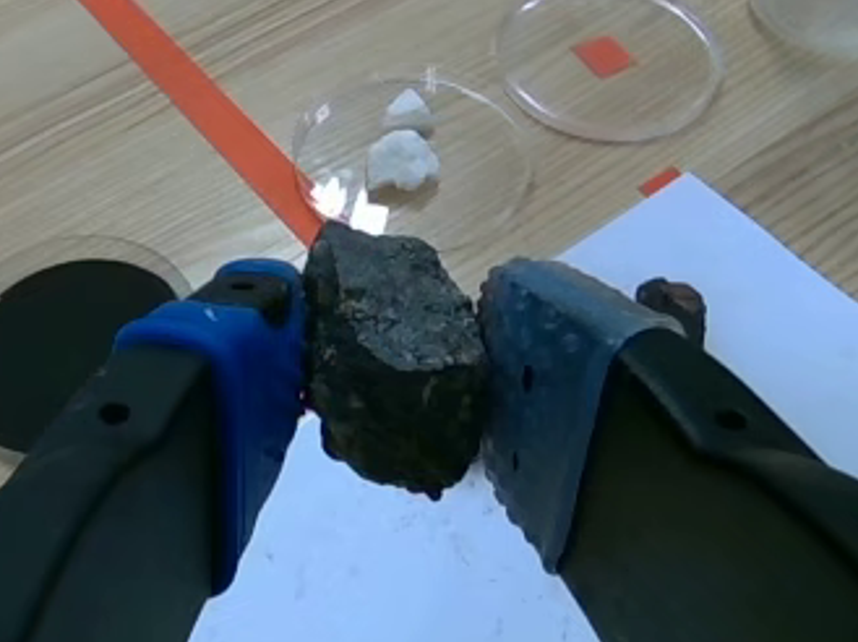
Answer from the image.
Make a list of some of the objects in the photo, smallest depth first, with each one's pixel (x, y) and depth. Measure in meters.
- white rock: [402, 160], 0.382 m
- clear petri dish: [486, 168], 0.395 m
- white rock: [408, 110], 0.398 m

